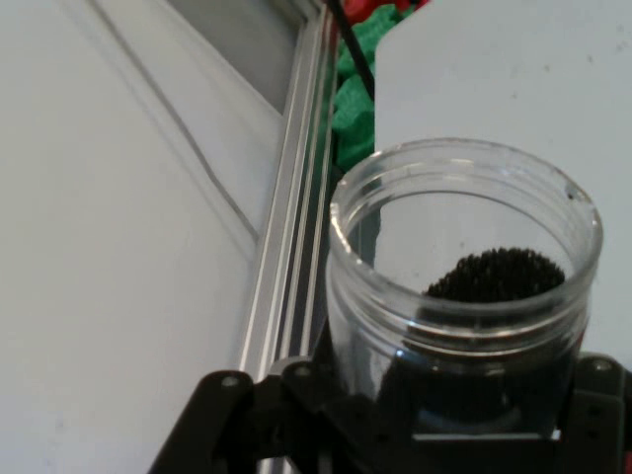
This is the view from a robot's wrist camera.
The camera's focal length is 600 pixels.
Question: Determine whether the spot at pixel 414,114 is located at a distance greater than 0.3 meters from the camera.
Answer: Yes.

Question: which is nearer, the spot at pixel 276,293 or the spot at pixel 253,226
Answer: The spot at pixel 276,293.

Question: How far from the camera would you say the spot at pixel 276,243 is?
Answer: Roughly 0.722 meters.

Question: If you stretched a string from the spot at pixel 88,184 straight to the spot at pixel 276,243, how long would it be?
Answer: Roughly 0.221 meters.

Question: Which is farther away in this picture, the spot at pixel 88,184 or the spot at pixel 263,76?
Answer: The spot at pixel 263,76.

Question: Guess how far the spot at pixel 153,318 is from the lens.
Answer: Roughly 0.613 meters.

